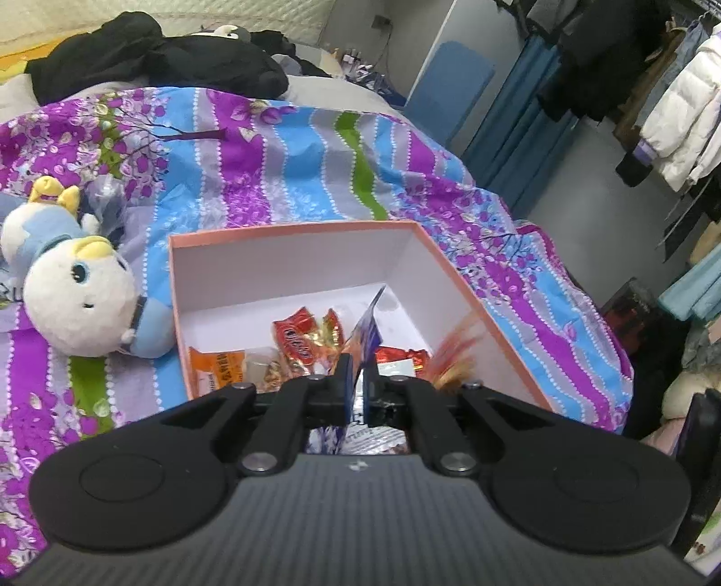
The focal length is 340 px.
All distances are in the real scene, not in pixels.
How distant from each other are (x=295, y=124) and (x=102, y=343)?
0.503 m

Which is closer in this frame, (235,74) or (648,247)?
(235,74)

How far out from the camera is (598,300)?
1.824 metres

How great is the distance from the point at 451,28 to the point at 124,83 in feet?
5.224

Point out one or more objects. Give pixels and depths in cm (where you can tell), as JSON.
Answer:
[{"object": "open pink box", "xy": [288, 235], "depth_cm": 35.5}, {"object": "dark blue snack packet", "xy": [367, 328]}, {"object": "orange packet", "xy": [216, 365], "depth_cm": 31.9}, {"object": "dark oval logo", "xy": [295, 338], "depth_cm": 37.5}, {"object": "white-and-blue plush toy", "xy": [76, 280], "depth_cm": 21.8}]

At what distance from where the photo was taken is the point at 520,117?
1.869 meters

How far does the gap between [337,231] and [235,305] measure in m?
0.154

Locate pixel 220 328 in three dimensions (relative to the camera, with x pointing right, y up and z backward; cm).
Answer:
(-16.3, -5.3, -36.8)

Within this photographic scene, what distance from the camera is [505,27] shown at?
1.442 meters

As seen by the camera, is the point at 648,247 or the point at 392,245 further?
the point at 648,247

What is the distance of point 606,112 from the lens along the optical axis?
0.951m

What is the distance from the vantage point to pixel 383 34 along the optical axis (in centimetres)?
161.7

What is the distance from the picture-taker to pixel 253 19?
1.226m

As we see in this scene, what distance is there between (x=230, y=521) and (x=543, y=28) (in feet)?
5.078

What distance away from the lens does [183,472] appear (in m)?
0.050

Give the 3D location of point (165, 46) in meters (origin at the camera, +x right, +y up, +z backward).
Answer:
(-0.459, 0.557, -0.543)

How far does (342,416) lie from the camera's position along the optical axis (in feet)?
0.321

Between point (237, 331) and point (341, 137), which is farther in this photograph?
point (341, 137)
